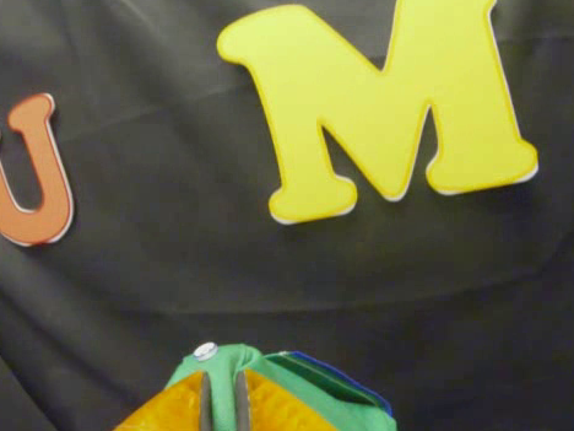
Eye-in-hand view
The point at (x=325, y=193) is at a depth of twenty inches.
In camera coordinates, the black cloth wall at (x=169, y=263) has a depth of twenty-four inches.
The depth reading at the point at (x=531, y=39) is fifteen inches.
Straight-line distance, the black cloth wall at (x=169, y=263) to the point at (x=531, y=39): twenty-six inches.
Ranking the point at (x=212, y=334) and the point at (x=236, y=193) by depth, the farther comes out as the point at (x=212, y=334).
